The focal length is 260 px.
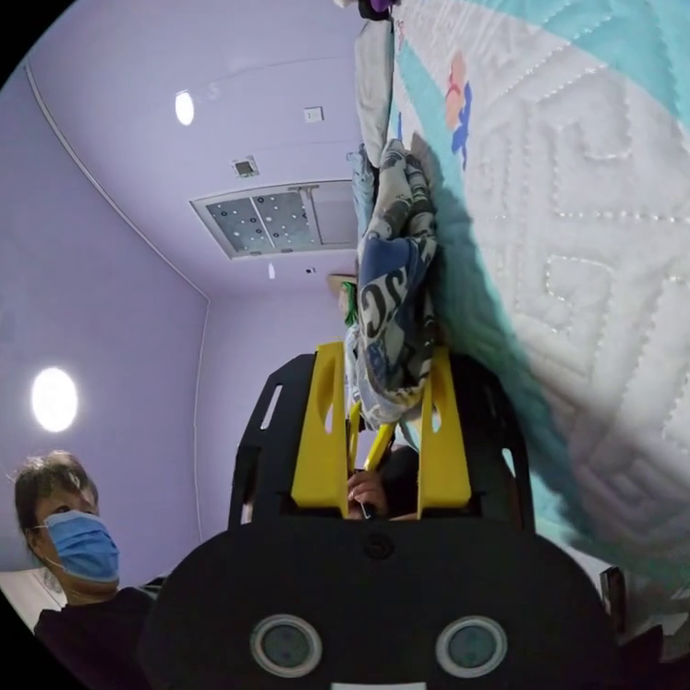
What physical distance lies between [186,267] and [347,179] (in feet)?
6.966

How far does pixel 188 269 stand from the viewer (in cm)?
272.7

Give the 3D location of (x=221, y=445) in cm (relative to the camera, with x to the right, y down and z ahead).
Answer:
(-147.6, 115.1, 278.1)

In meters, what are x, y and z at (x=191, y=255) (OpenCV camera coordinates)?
(-1.671, -0.942, 2.493)

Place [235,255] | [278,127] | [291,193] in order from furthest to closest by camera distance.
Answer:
[235,255]
[291,193]
[278,127]

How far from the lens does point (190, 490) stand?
261.4 cm

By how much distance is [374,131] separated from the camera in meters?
0.462

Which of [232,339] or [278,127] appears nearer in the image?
[278,127]

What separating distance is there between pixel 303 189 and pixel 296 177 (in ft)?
0.410

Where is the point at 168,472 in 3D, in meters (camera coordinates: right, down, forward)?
(-1.991, 1.363, 2.352)

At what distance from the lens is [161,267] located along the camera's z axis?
2.450 metres

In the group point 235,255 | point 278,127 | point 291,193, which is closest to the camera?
point 278,127

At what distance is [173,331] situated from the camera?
2.703m

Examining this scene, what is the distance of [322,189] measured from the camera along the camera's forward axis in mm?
1780

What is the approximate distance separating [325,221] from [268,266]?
941 millimetres

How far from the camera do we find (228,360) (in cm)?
308.5

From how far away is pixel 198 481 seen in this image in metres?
2.678

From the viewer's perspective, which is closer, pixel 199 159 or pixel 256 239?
pixel 199 159

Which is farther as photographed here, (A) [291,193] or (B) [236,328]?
(B) [236,328]

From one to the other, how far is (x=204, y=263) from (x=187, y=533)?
3.107m

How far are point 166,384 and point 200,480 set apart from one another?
119.5 cm

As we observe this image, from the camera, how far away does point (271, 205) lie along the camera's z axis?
1.928m

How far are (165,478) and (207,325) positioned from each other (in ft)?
6.380
